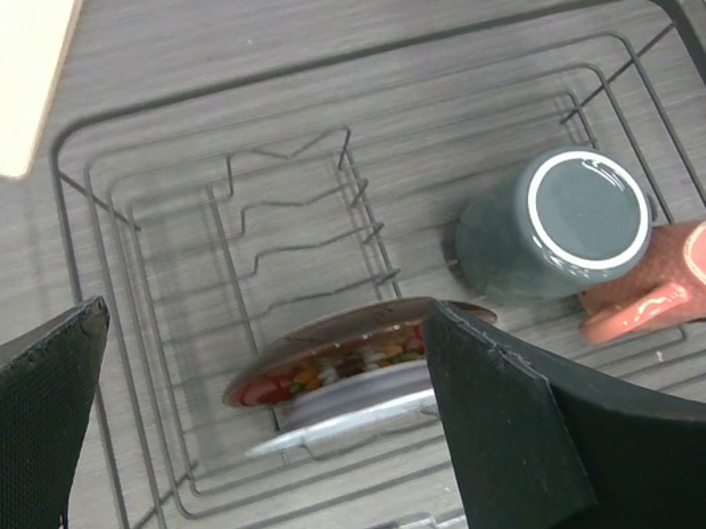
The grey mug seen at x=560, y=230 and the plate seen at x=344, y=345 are 15 cm apart.
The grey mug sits 29 cm from the camera.
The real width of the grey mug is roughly 8 cm.
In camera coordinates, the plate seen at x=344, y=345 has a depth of 25 cm.
